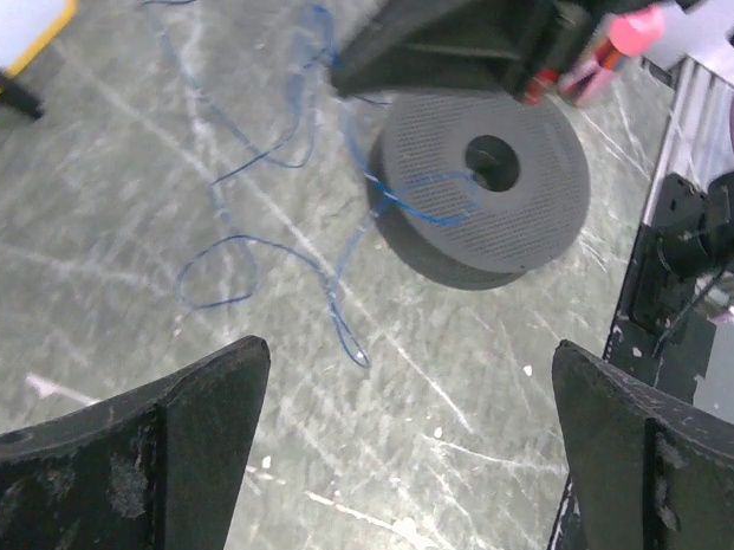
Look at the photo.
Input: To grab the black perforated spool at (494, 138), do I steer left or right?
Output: Right
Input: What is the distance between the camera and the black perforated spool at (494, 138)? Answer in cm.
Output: 45.7 cm
